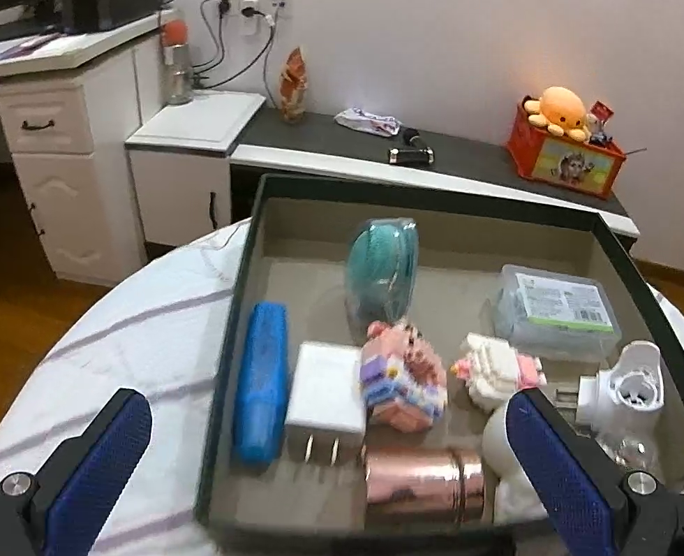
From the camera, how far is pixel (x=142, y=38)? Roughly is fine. about 0.96 metres
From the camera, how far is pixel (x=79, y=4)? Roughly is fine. about 0.78 metres
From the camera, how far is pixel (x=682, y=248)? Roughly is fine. about 1.47 metres
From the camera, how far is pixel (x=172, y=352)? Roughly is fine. about 0.24 metres
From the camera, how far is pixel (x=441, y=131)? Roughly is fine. about 1.32 metres
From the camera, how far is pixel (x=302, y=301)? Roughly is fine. about 0.28 metres
